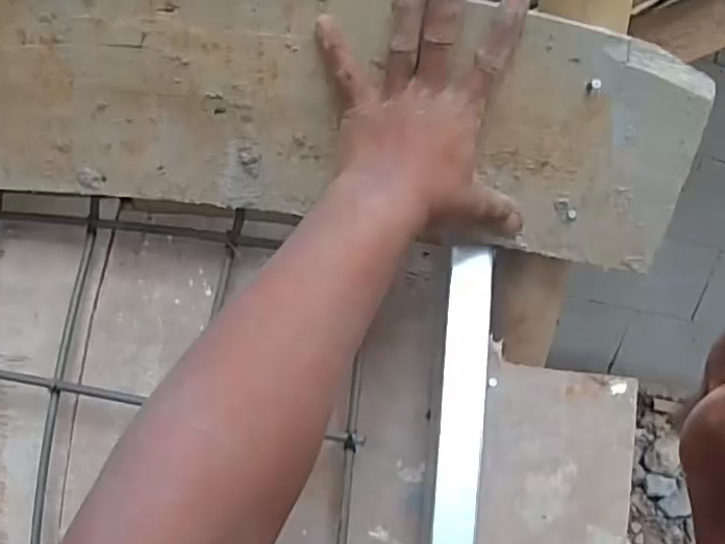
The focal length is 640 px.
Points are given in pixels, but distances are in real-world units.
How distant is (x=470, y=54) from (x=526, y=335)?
26.2 cm

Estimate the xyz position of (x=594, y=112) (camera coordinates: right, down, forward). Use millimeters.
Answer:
(159, -117, 419)

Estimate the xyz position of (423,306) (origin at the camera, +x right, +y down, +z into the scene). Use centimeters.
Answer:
(5.1, 2.9, 54.1)

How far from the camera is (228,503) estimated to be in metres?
0.221

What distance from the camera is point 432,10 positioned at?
1.279 feet

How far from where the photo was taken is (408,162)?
0.372 m

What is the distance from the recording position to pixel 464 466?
0.433m

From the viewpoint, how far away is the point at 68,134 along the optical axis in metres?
0.458

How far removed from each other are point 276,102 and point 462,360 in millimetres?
229

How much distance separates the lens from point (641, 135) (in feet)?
1.392

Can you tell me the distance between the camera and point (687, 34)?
17.64 inches

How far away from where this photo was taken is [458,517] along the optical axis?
419 millimetres

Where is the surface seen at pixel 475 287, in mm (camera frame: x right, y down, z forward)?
(85, 11, 479)

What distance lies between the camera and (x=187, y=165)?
1.534 feet
